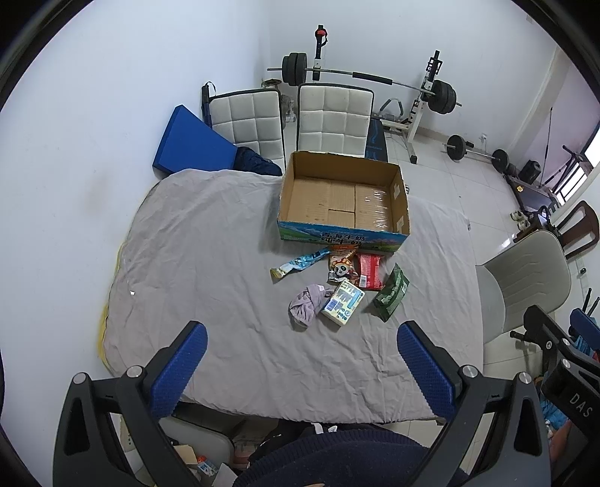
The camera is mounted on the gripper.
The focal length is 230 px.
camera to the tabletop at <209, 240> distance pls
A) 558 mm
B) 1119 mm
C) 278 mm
A
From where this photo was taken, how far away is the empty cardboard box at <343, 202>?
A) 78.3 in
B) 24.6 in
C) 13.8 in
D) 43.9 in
B
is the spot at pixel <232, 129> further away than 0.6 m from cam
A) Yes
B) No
A
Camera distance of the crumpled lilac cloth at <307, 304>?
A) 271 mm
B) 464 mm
B
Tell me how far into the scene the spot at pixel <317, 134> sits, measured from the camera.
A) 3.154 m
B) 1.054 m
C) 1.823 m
B
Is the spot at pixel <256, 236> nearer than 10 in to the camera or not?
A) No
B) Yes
A
